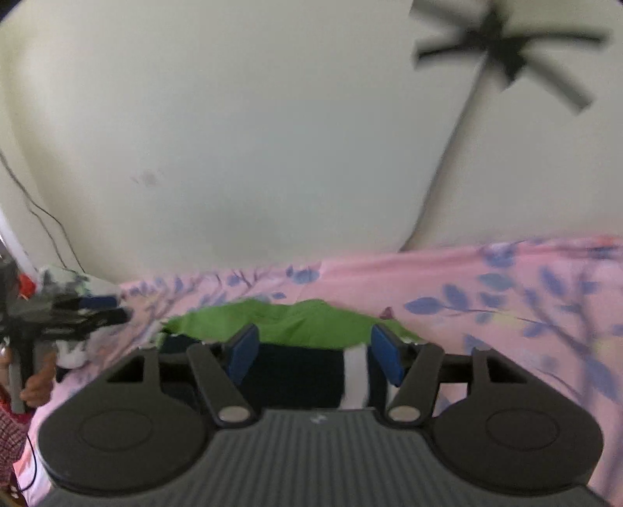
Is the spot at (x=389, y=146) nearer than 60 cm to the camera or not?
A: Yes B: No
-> A: Yes
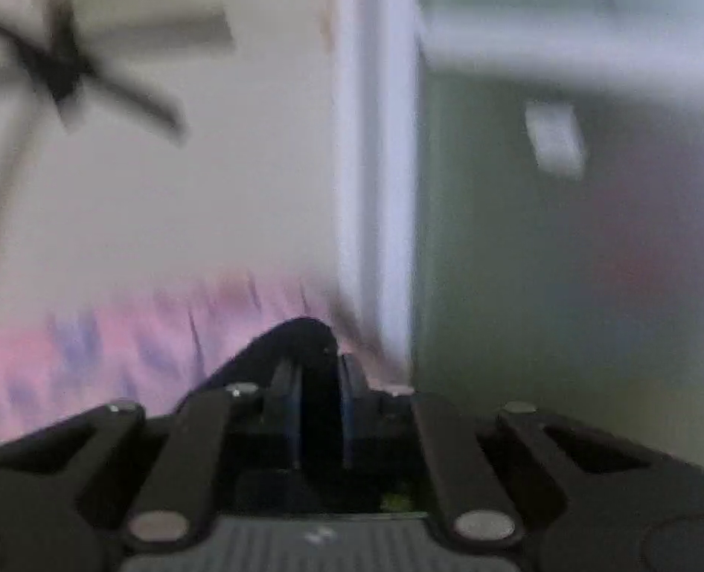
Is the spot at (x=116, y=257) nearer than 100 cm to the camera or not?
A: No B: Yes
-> B: Yes
